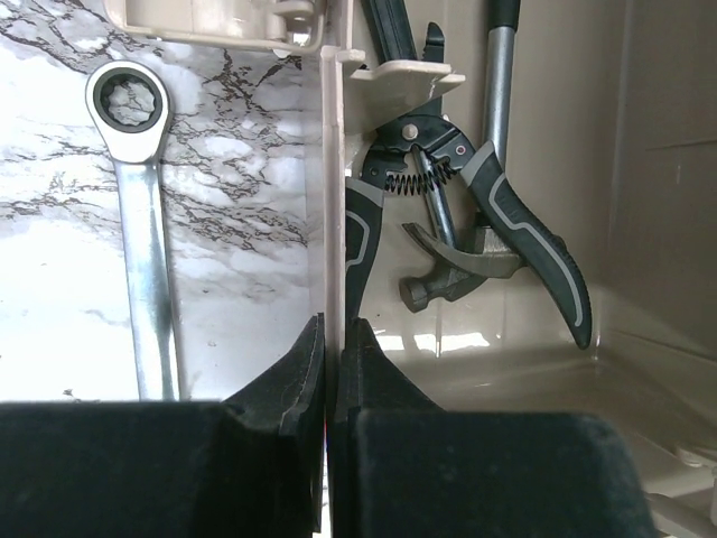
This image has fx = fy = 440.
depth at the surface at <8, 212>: 0.182 m
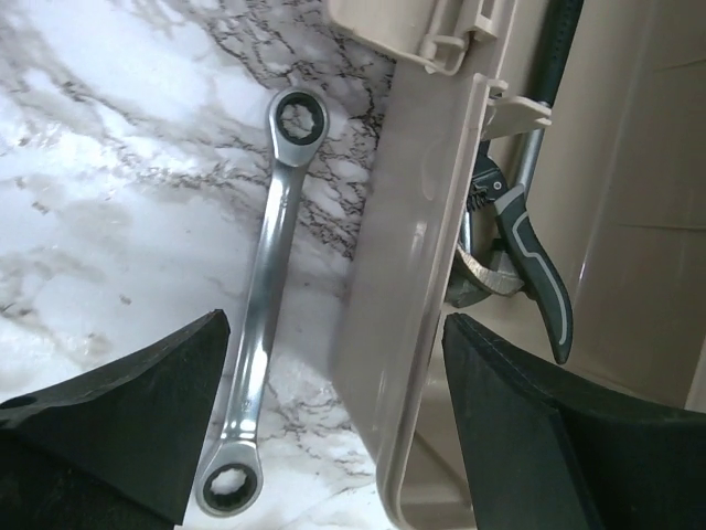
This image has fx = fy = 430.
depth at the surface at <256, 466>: 0.240 m
